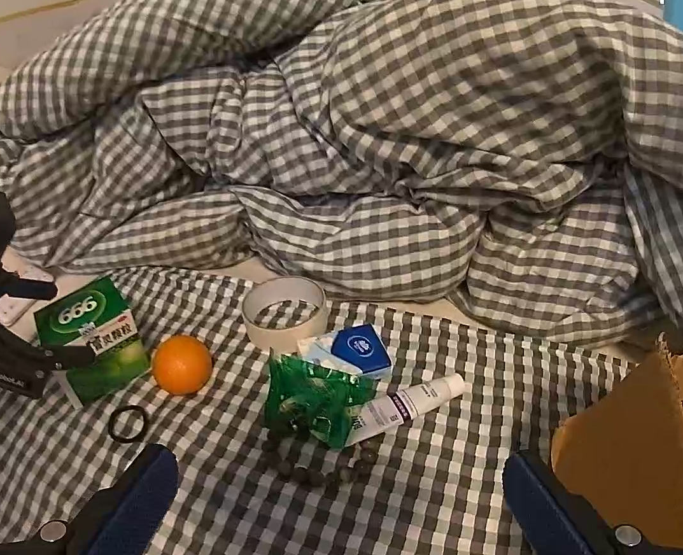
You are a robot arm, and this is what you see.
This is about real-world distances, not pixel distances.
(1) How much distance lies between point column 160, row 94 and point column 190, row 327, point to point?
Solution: 269 mm
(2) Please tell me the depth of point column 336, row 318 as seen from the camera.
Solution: 393 mm
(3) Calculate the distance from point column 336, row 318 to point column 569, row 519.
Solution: 332 mm
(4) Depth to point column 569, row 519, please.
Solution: 66 mm
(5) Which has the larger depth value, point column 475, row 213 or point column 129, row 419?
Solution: Point column 475, row 213
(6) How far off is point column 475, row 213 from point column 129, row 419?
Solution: 371 mm
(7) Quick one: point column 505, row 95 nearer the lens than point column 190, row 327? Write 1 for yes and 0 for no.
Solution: 1
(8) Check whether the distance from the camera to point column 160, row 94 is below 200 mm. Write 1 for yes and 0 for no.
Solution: 0
